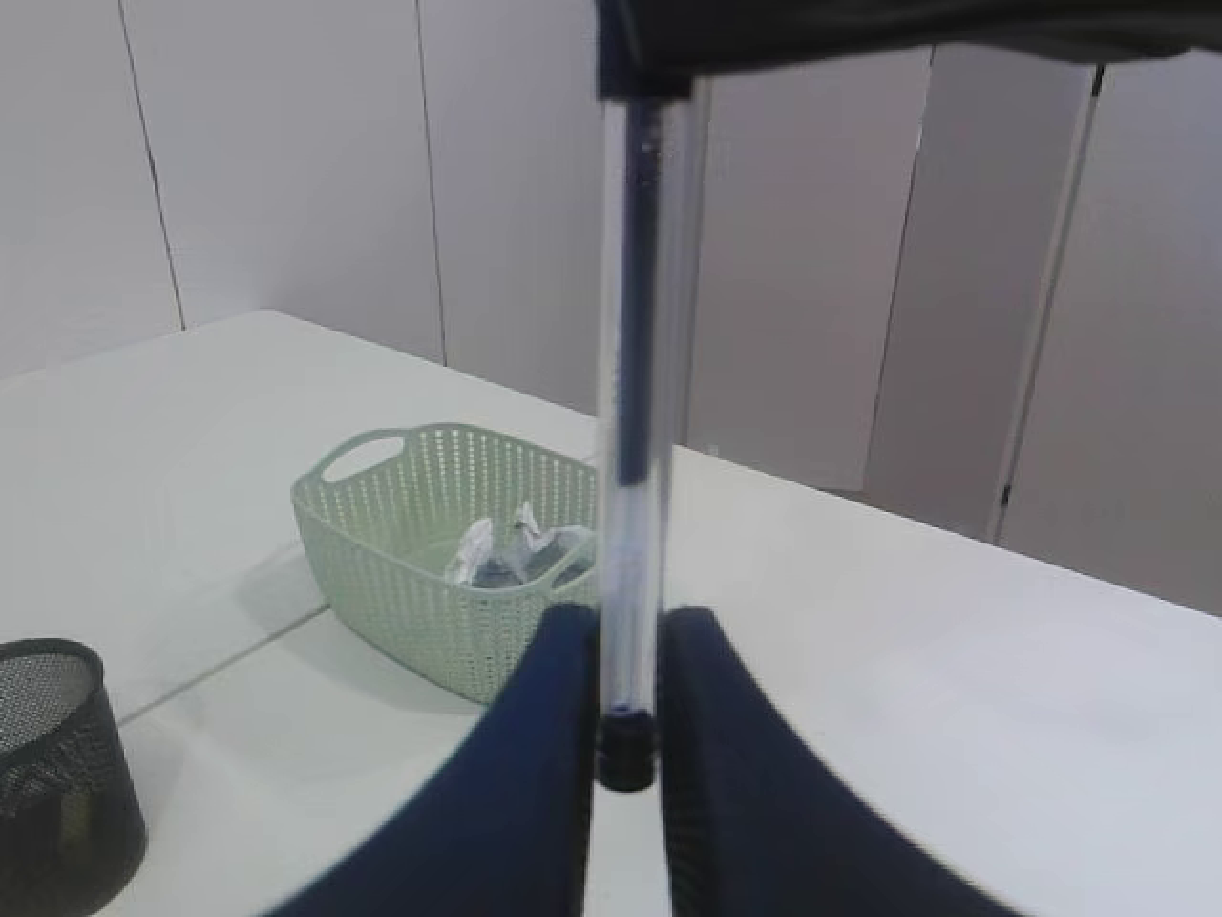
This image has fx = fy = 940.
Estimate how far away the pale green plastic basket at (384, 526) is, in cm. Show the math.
Physical size ≈ 17.2 cm
Edge pixels: (354, 629), (541, 448)
Apparent size = √((541 − 354)² + (629 − 448)²) = 260 px
Distance from the camera = focal length × physical size ÷ apparent size = 940 × 17.2 ÷ 260 = 62.2 cm
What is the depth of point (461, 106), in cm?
142.2
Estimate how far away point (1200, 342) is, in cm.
139.7
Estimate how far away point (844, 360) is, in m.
1.96
